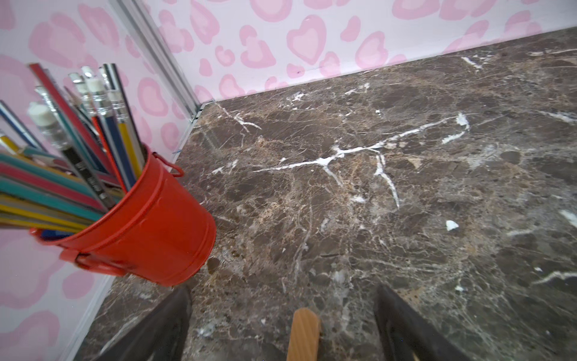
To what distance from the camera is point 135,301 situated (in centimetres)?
22.0

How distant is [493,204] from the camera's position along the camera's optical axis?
18.6 cm

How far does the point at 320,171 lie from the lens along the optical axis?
0.259m

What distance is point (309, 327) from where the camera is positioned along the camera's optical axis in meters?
0.139

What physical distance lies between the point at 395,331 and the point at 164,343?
0.288 feet

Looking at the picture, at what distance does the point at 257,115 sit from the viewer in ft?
1.221

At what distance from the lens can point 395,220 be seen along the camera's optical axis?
0.200 m

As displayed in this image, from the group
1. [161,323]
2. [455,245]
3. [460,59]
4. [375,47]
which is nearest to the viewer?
[161,323]

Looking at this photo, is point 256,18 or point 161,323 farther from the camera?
point 256,18

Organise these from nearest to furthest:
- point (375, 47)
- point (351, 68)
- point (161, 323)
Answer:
point (161, 323) < point (375, 47) < point (351, 68)

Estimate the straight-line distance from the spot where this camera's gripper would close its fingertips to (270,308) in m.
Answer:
0.107

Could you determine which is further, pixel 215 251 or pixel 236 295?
pixel 215 251

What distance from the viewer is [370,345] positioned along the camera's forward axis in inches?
5.97

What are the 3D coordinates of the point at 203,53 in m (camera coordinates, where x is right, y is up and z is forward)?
(-0.161, 0.243, 0.416)

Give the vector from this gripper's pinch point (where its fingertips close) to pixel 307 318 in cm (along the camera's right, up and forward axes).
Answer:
(1.8, -4.1, 4.7)

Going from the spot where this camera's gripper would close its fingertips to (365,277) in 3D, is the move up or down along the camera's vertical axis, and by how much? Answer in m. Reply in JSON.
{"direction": "down", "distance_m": 0.031}

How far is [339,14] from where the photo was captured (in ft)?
1.128

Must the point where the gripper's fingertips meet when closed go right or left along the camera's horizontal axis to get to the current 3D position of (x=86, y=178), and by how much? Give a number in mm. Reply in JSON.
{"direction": "left", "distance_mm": 111}

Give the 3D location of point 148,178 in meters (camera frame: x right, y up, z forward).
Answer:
(-0.106, 0.001, 0.160)

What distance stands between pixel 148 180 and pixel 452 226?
0.265 meters

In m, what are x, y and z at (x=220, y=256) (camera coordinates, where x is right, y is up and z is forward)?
(-0.069, -0.080, 0.226)

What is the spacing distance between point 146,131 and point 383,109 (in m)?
0.418

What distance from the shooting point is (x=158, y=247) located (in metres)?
0.177

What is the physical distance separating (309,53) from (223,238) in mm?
354

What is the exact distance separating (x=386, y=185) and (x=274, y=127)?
195 mm

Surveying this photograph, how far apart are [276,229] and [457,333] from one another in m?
0.165
